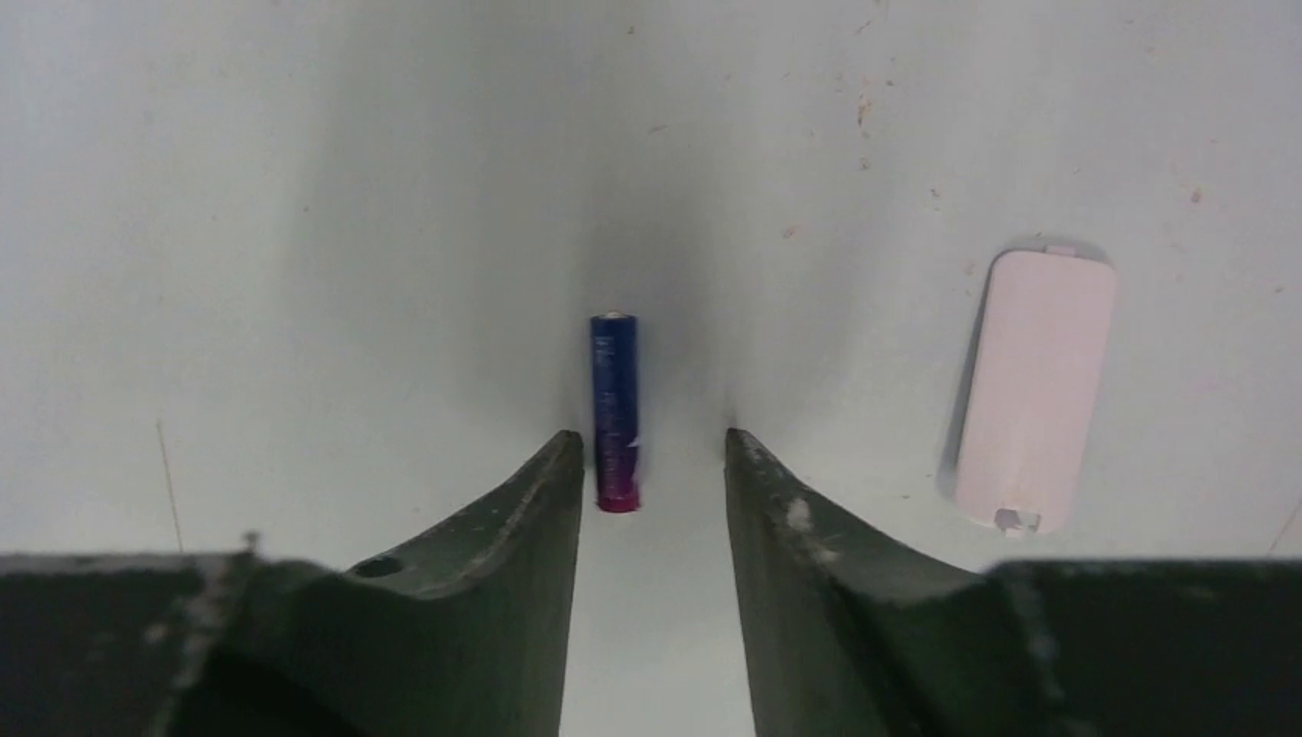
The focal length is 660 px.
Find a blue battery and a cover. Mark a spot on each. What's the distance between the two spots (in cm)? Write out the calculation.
Blue battery: at (614, 403), depth ~ 14.5 cm
Cover: at (1034, 392), depth ~ 14.5 cm
Gap across the image ~ 9.3 cm
Depth gap = 14.5 - 14.5 = 0.0 cm
Distance = sqrt(gap across the image**2 + depth gap**2) = sqrt(9.3**2 + 0.0**2) = 9.3 cm
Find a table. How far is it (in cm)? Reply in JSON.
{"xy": [232, 231], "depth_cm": 14.5}
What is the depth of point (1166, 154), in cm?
13.7
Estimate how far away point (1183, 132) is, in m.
0.137
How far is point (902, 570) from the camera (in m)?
0.073
